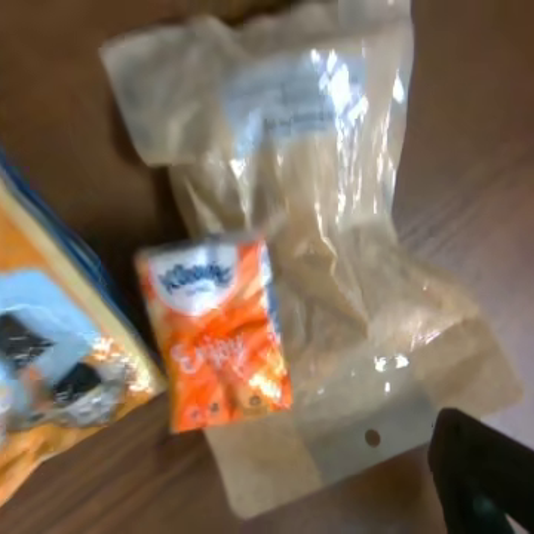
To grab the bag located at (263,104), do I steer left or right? Right, judging by the image.
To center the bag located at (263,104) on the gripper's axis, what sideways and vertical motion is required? It's 0.028 metres to the right and 0.046 metres up in the gripper's frame.
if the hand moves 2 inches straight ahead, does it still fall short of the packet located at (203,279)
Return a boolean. True
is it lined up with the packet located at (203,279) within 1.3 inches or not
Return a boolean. True
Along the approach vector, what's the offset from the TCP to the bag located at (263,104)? About 0.136 metres.
